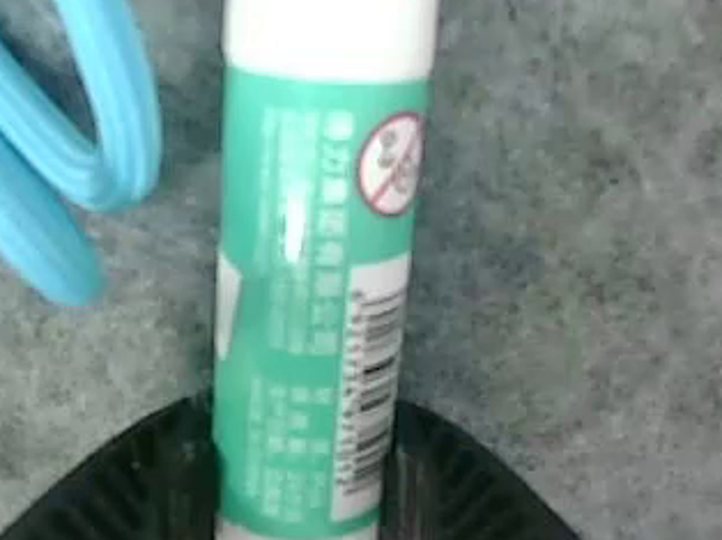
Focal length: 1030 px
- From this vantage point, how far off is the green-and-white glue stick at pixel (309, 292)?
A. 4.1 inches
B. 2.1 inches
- A.
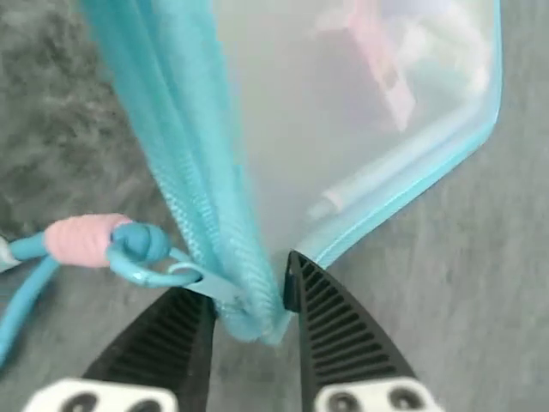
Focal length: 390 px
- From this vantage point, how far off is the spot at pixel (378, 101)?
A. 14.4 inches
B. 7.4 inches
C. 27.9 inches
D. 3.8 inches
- B.
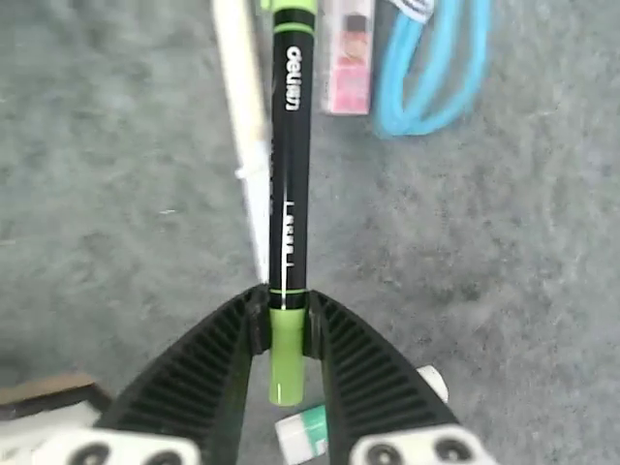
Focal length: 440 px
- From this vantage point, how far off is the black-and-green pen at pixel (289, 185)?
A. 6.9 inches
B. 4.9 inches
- B.
